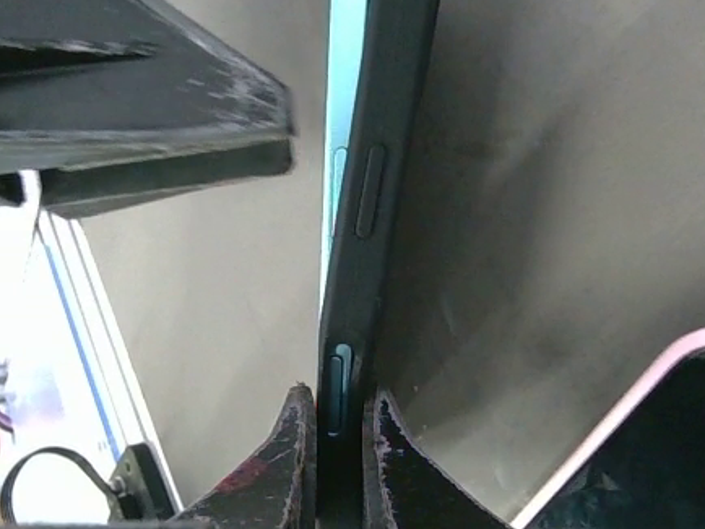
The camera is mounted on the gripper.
How much distance separates the camera from the spot at pixel (311, 132)? No need to be exact.
Answer: 219 millimetres
Estimate the real-world distance between the spot at pixel (460, 336) and the spot at pixel (395, 158). No need to be exact.
Answer: 72 millimetres
How far is the spot at pixel (272, 490) from where the picture was taken? No need to be exact.
Answer: 85 millimetres
